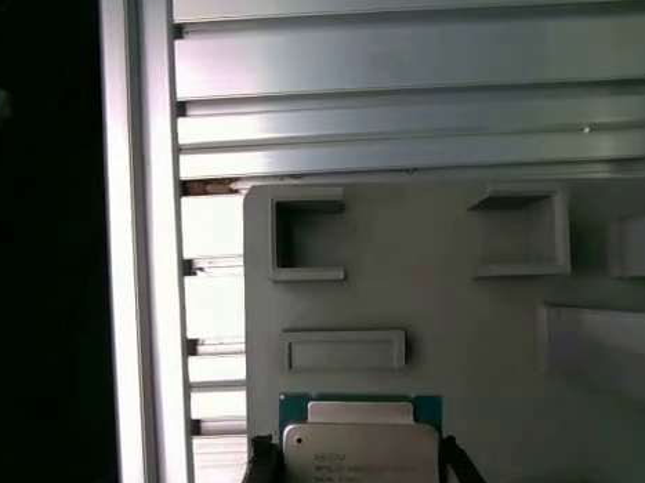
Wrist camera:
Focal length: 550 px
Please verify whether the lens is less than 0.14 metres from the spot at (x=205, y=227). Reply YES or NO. NO.
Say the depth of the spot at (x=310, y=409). About 0.152 metres.
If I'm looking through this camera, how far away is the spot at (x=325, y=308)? About 0.261 metres.
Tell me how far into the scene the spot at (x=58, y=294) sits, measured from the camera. About 1.083 metres.
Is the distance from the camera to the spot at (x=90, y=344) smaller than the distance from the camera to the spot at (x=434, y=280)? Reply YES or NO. NO.
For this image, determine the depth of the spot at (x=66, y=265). About 1.086 metres.
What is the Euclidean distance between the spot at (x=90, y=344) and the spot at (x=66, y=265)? About 0.164 metres.
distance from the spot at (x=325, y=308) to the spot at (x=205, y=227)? About 0.072 metres.
